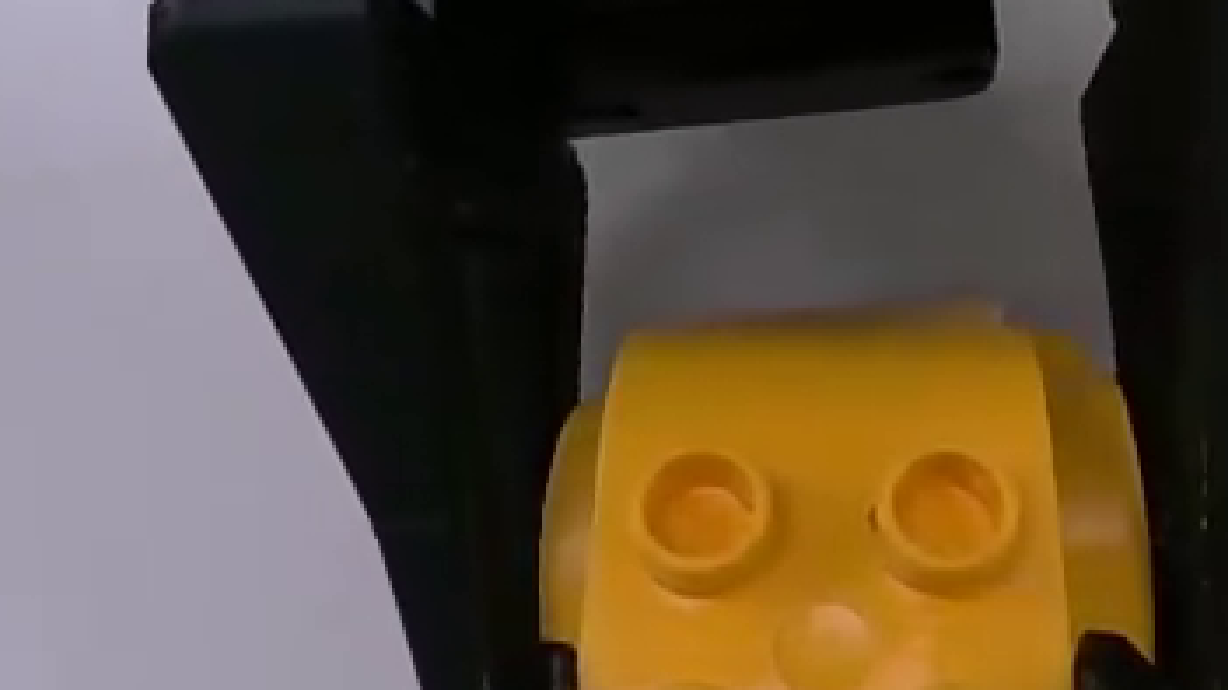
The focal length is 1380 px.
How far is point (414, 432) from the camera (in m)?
0.11
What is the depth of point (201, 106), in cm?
10.0
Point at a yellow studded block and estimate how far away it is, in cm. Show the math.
Position in the image: (837, 537)
Opposite edges: (582, 677), (1068, 677)
Size in pixels = 1068 − 582 = 486 px
Physical size ≈ 3.2 cm
Distance from the camera = focal length × physical size / size in pixels = 1380 × 3.2 / 486 = 9.1 cm
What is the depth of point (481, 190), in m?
0.11
